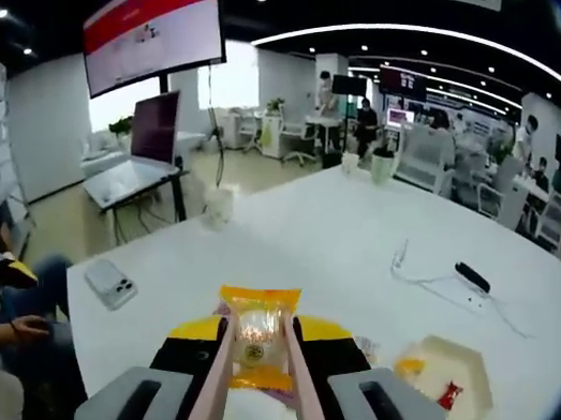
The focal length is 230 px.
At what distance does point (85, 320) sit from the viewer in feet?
0.822

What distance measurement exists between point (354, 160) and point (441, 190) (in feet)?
4.115

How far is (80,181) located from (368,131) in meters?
5.339

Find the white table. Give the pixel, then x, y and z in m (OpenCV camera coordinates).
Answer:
(342, 225), at (0.164, 0.040, 0.581)

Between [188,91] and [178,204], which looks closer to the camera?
[178,204]

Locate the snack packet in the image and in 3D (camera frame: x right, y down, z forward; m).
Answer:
(257, 334), at (-0.011, 0.070, 0.112)

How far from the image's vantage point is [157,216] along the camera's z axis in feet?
6.906

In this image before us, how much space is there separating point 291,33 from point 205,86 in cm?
212.0

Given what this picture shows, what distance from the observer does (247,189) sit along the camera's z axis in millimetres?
2758

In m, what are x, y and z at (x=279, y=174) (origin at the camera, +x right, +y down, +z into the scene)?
(-0.012, -0.518, 3.254)

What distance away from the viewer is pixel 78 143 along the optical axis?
2629mm

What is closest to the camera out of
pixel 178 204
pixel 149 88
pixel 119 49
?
pixel 119 49

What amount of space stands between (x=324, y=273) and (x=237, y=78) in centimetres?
522.6

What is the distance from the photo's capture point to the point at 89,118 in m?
2.617

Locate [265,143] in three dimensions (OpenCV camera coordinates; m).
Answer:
(-0.256, -1.198, 3.934)

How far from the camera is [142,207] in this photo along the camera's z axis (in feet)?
7.482

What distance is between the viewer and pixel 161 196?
2.342 meters

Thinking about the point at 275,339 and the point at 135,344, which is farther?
the point at 135,344

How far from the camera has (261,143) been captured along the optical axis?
157.62 inches
